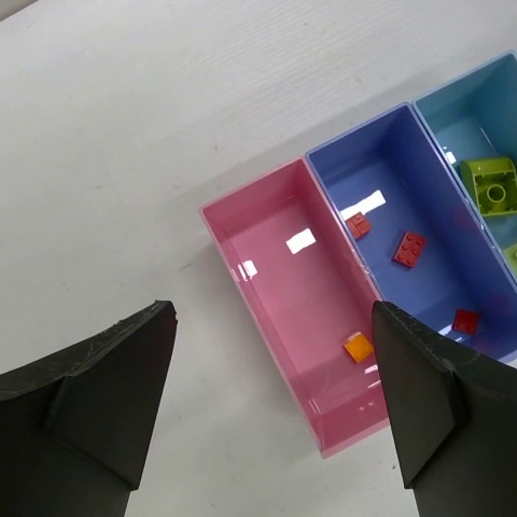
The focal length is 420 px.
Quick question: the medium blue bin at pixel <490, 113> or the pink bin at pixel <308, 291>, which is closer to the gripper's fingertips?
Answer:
the pink bin
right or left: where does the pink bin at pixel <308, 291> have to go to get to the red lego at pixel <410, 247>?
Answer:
right
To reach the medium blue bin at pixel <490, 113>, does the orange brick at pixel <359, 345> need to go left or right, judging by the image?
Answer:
right
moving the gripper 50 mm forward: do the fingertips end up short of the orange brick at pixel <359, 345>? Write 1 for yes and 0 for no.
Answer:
1
